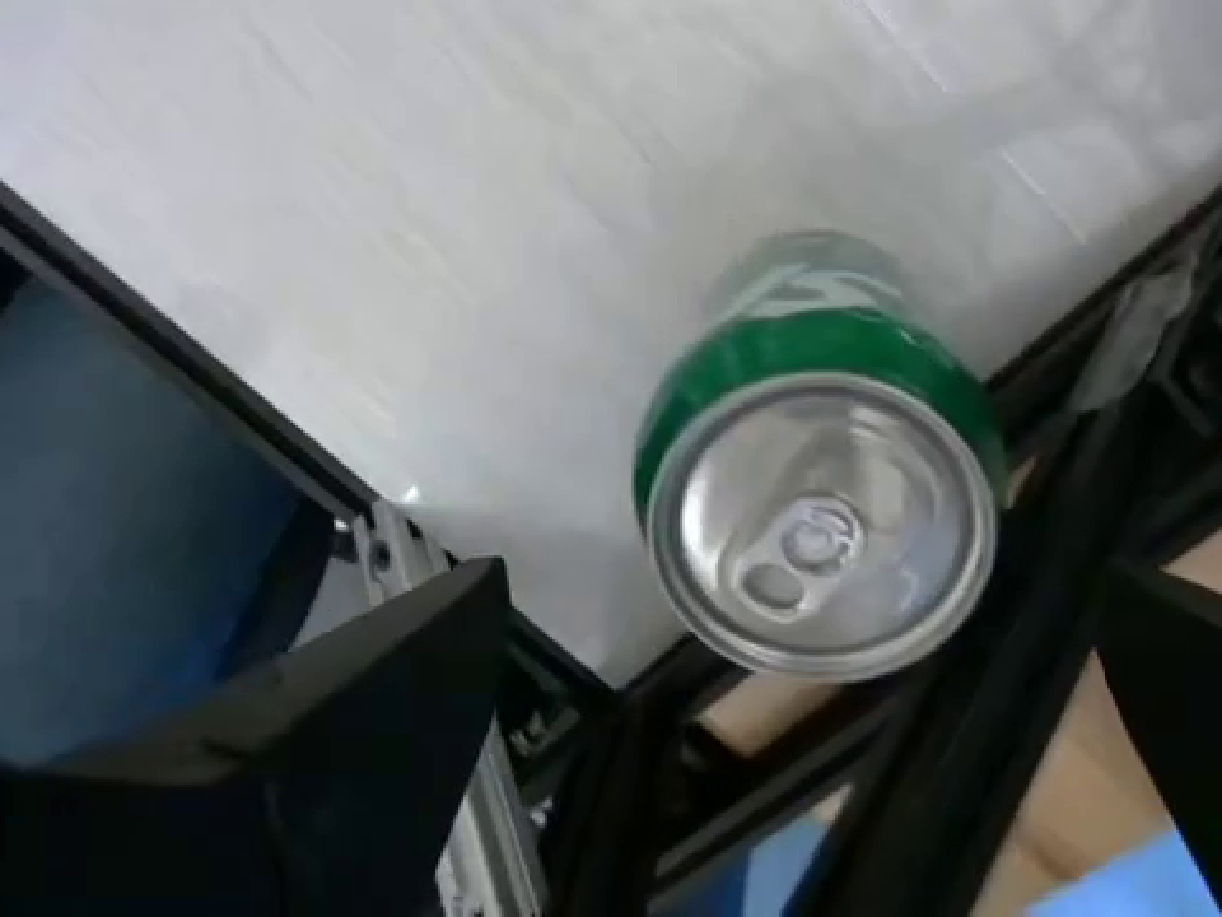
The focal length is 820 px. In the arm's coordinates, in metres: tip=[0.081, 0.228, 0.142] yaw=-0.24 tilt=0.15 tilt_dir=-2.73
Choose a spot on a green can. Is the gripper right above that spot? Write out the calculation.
Green can: at (831, 497)
Spot straight below the gripper: (812, 512)
Gap right in the picture ~ 0.002 m
Gap up in the picture ~ 0.003 m
Picture right, in the arm's axes = (cos(yaw), sin(yaw)) = (cos(-0.24), sin(-0.24)) = (0.971, -0.238)
Picture up, in the arm's axes = (-sin(yaw), cos(yaw)) = (0.238, 0.971)
Move = gap right * picture right + gap up * picture up = 0.002 * (0.971, -0.238) + 0.003 * (0.238, 0.971) = (0.003, 0.002) m
Goal = tip + move = (0.081, 0.228) + (0.003, 0.002) = (0.084, 0.230) m
Length of the move = sqrt(0.003**2 + 0.002**2) = 0.004 m
Lined up (within 0.02 m)? 0.004 < 0.02, so yes
